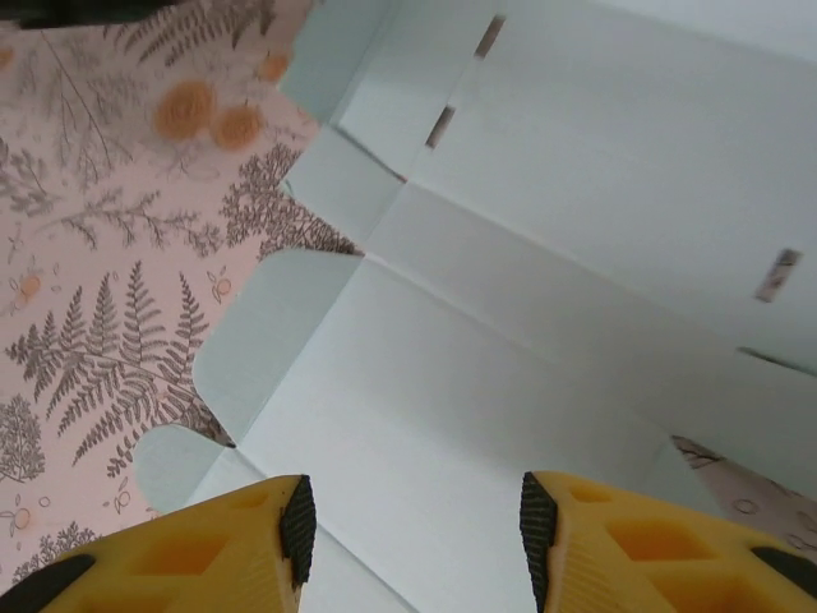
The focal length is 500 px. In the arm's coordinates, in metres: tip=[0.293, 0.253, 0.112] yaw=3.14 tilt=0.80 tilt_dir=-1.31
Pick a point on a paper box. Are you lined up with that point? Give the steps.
Paper box: at (415, 373)
Spot straight below the gripper: (486, 483)
Offset right in the image ~ -0.026 m
Offset up in the image ~ 0.043 m
Image right, in the arm's axes = (cos(yaw), sin(yaw)) = (cos(3.14), sin(3.14)) = (-1.000, 0.002)
Image up, in the arm's axes = (-sin(yaw), cos(yaw)) = (-0.002, -1.000)
Move = offset right * image right + offset up * image up = -0.026 * (-1.000, 0.002) + 0.043 * (-0.002, -1.000) = (0.026, -0.043) m
Goal = tip + move = (0.293, 0.253) + (0.026, -0.043) = (0.319, 0.210) m
Distance to move = sqrt(0.026**2 + (-0.043)**2) = 0.050 m
Lined up (within 0.02 m)? 0.050 >= 0.02, so no
